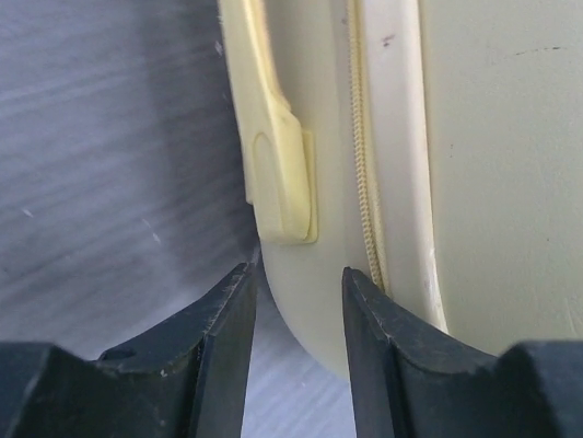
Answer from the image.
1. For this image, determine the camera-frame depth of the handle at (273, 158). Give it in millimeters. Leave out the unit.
142
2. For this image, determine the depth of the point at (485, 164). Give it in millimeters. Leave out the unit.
117
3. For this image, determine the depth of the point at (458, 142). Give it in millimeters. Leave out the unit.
119
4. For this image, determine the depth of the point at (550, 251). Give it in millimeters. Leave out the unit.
112
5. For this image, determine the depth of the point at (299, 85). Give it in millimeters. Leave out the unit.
143
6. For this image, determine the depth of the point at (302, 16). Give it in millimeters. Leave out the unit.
134
